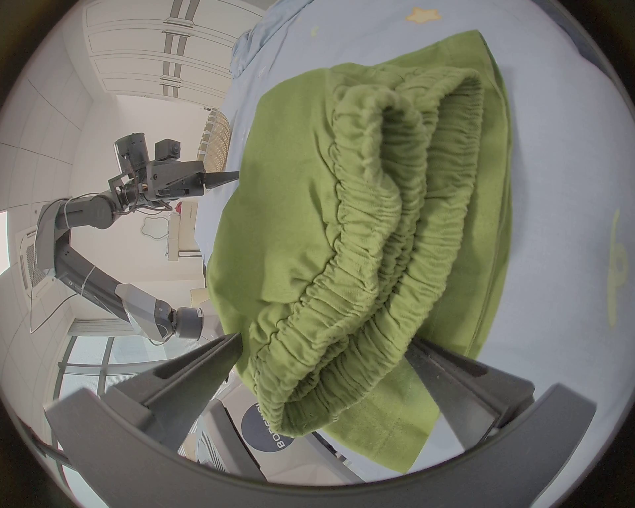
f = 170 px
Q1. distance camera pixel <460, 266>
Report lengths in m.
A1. approximately 0.068 meters

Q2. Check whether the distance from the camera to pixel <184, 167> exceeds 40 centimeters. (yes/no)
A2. no

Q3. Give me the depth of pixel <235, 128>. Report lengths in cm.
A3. approximately 35.9 centimeters

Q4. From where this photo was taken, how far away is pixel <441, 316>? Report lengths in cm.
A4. approximately 7.2 centimeters

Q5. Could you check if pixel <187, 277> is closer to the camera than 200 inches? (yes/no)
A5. yes

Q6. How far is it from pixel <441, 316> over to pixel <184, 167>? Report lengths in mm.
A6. approximately 274 millimeters

